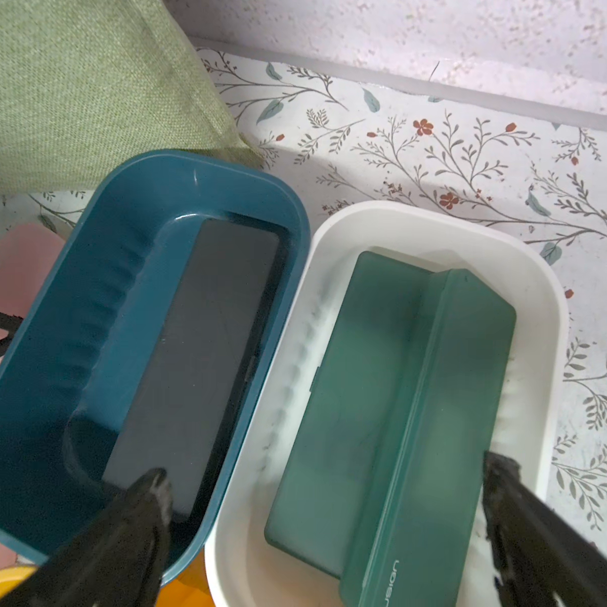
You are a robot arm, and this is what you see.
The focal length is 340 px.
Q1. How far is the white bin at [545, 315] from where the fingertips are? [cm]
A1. 18.6

